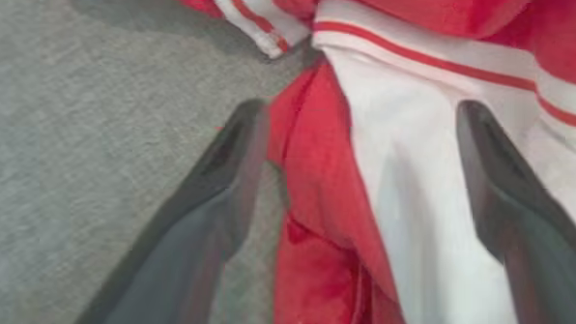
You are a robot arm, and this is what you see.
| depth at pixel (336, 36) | 15 centimetres |
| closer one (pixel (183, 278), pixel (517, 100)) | pixel (183, 278) |
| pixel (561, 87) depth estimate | 13 centimetres |
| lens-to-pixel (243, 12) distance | 14 centimetres |
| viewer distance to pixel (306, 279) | 15 centimetres |
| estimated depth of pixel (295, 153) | 15 centimetres |
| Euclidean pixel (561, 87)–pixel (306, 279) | 10 centimetres |
